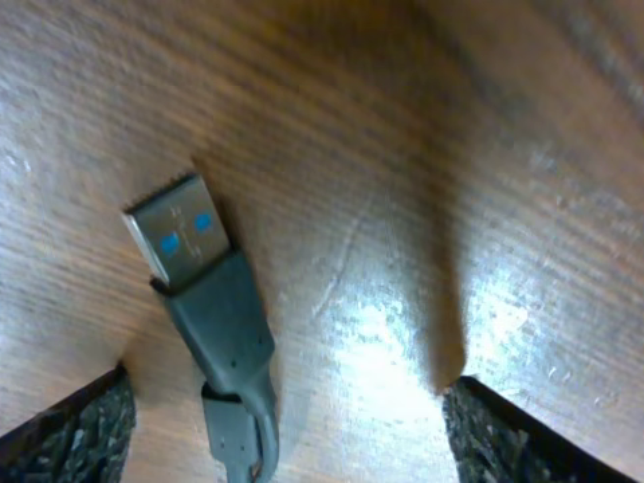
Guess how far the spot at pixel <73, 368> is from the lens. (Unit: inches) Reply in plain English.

About 3.6 in from the camera.

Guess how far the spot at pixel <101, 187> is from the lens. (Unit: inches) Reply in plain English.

That's 2.7 in.

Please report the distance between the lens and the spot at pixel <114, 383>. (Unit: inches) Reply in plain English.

I'd estimate 3.3 in.

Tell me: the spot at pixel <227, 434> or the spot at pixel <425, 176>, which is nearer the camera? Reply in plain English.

The spot at pixel <425, 176> is in front.

